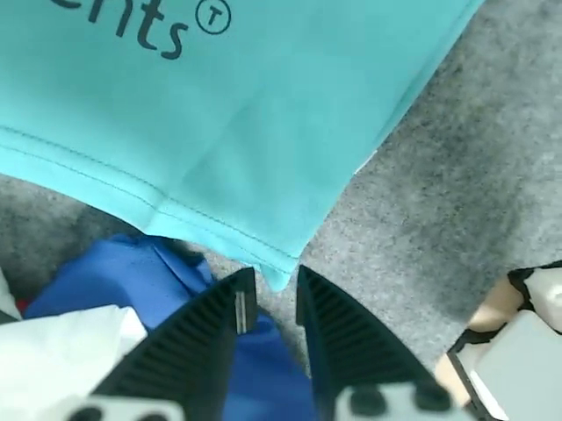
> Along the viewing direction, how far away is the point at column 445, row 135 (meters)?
0.167 meters
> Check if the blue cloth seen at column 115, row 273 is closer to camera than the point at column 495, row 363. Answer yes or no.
yes
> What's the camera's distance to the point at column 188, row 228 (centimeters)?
14.6 centimeters
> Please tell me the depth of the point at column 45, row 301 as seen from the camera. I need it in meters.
0.147 meters
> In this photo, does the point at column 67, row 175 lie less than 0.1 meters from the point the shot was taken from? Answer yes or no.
no
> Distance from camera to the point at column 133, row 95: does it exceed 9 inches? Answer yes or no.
no
